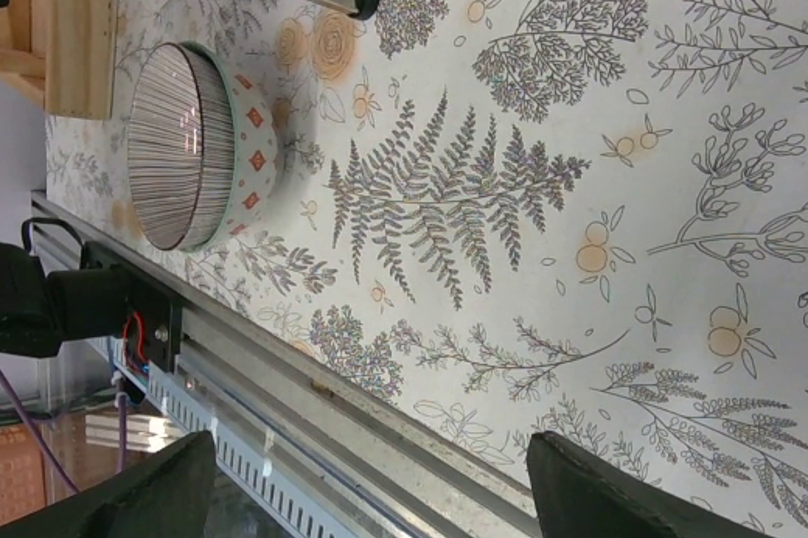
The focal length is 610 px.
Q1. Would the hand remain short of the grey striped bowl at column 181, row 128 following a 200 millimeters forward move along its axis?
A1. yes

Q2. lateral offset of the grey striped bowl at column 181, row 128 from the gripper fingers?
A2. left by 126 millimeters

